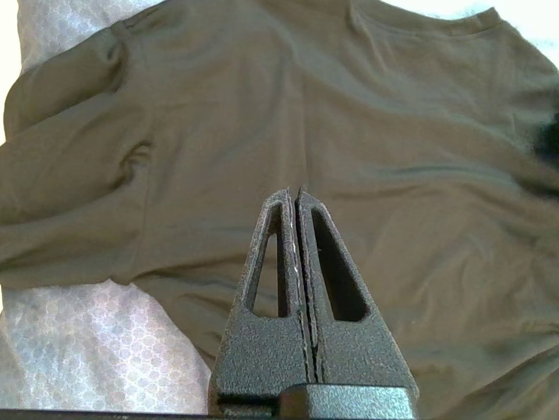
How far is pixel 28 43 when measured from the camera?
0.787ft

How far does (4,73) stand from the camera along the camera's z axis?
2.480ft

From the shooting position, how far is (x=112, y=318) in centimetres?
23.1

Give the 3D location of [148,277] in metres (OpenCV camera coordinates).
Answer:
(-0.082, 0.042, 0.230)

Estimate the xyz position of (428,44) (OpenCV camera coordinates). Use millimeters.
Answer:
(128, -143, 333)

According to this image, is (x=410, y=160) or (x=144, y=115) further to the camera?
(x=410, y=160)

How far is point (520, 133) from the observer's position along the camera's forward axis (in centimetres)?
38.2

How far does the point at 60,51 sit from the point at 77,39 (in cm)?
1.3

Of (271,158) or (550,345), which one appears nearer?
(271,158)

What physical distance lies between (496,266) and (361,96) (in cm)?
21.0

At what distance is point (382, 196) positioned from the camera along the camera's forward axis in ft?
0.995

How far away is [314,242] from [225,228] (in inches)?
5.85

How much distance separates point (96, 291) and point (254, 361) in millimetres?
192

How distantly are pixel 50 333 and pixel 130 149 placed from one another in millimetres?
131

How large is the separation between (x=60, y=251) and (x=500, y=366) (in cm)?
36.9

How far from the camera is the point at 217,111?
244 millimetres

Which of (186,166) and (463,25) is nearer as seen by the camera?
(186,166)

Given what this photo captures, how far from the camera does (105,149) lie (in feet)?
0.725

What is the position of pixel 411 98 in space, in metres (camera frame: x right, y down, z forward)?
(0.109, -0.093, 0.322)

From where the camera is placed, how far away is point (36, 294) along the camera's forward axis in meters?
0.238

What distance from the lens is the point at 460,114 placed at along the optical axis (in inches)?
13.72
